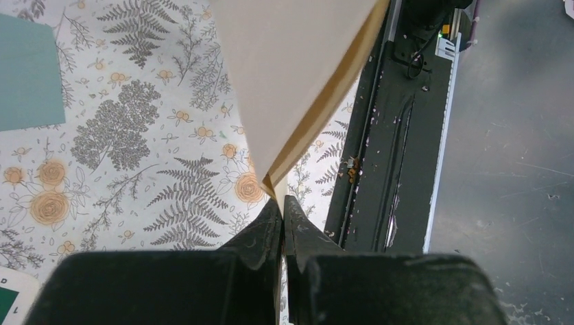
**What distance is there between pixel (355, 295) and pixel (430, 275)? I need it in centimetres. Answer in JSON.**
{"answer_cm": 0.9}

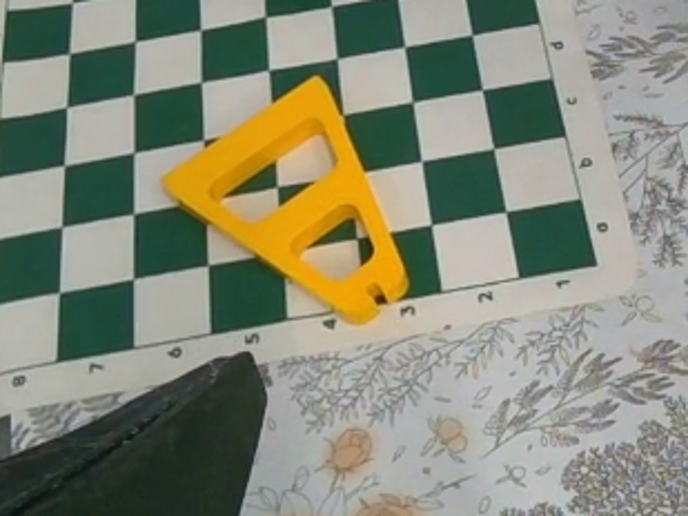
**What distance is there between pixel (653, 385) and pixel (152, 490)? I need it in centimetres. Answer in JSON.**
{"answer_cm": 33.6}

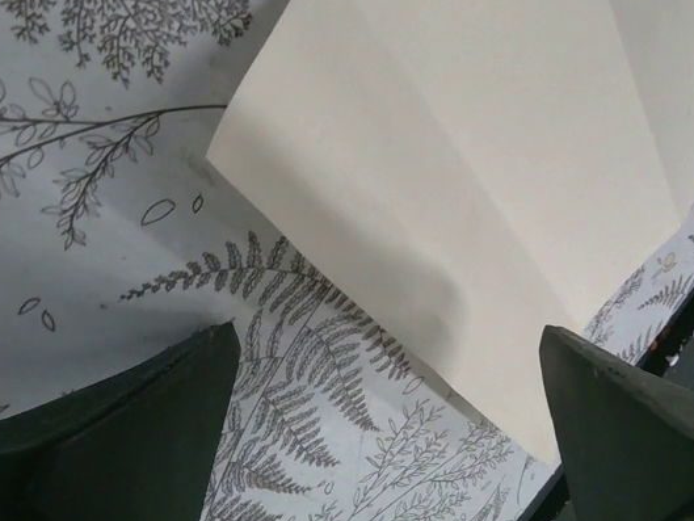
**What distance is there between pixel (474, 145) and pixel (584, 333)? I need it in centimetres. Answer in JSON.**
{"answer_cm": 11.9}

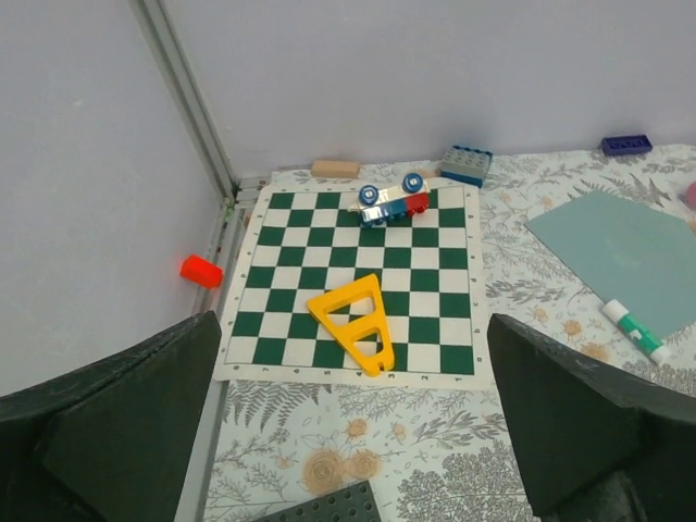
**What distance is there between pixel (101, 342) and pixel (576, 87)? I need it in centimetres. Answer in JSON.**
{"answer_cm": 68.1}

